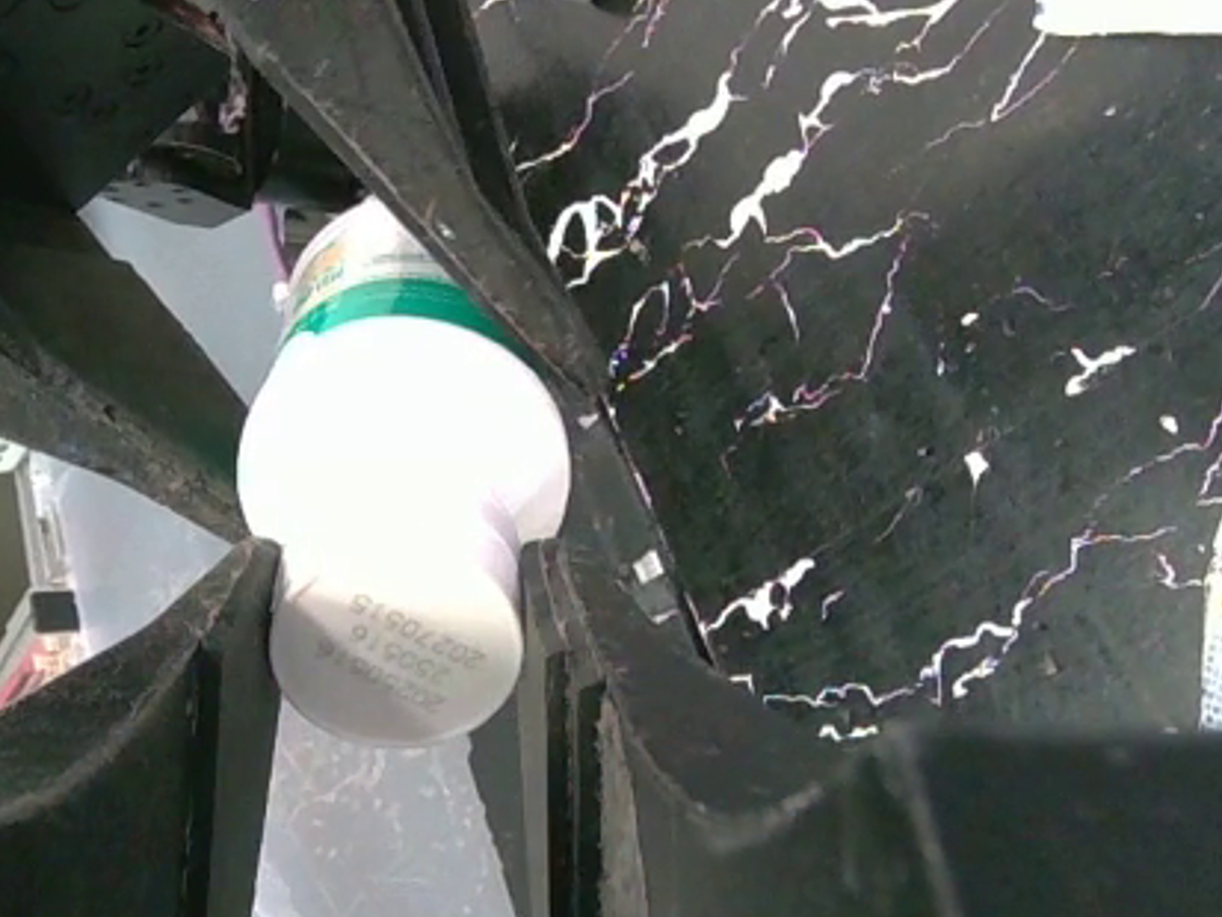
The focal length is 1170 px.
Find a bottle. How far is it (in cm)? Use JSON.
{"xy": [403, 457], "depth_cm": 14.0}
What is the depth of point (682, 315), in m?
0.344
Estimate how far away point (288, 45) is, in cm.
13.2
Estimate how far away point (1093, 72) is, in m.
0.249
